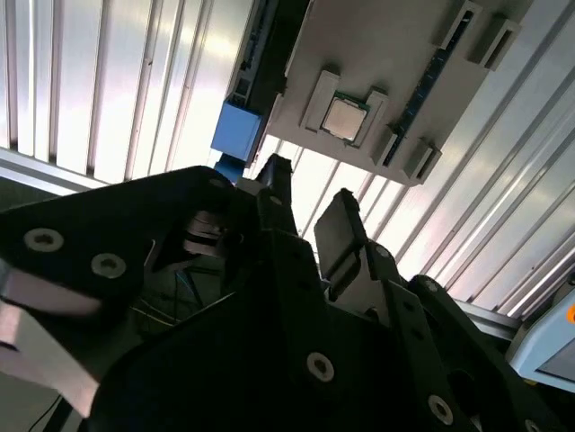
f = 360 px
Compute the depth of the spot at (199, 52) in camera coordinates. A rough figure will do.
0.32 meters.

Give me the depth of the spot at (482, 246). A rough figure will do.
0.41 meters.

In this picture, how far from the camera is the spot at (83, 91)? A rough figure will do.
0.34 meters.

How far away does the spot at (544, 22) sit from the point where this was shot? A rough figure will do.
0.29 meters.

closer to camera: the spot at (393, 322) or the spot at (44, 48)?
The spot at (393, 322).

